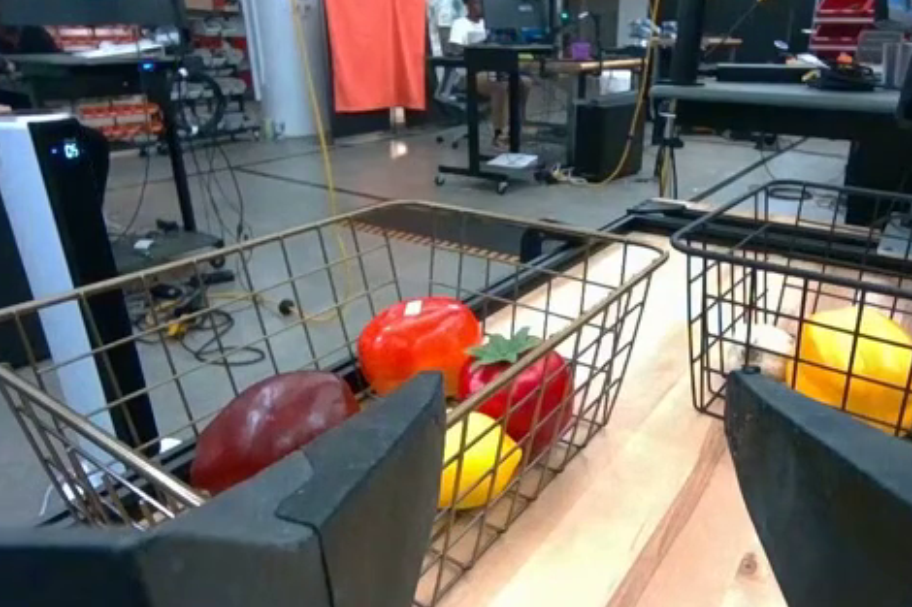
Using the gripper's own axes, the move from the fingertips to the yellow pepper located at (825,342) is 6.8 inches to the right, 4.3 inches down and 10.2 inches forward.
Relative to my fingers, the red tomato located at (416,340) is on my left.
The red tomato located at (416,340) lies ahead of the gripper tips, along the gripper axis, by 10.4 inches.
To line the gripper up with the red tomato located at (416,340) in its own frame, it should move 3.3 inches to the left and 4.4 inches down.
